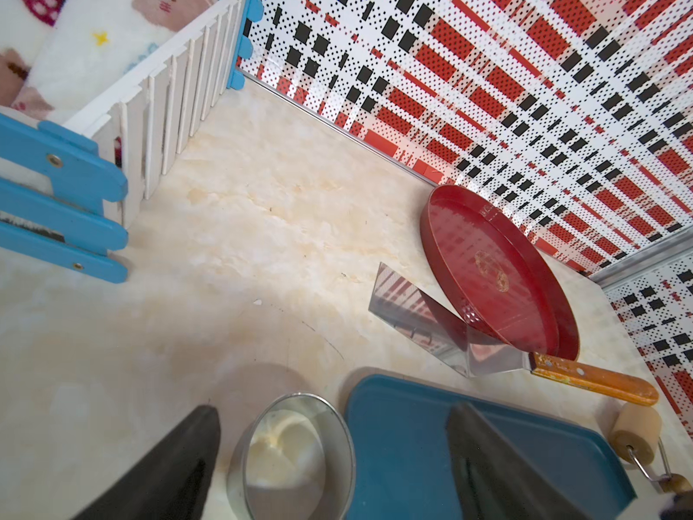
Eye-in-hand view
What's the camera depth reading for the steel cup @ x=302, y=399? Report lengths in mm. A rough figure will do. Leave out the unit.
186
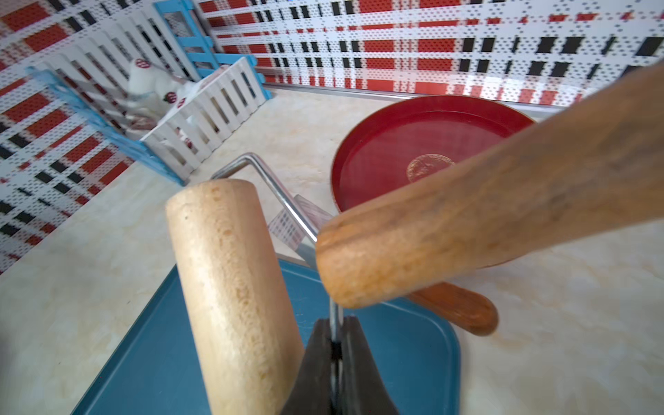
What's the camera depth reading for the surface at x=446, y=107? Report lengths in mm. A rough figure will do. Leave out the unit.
408
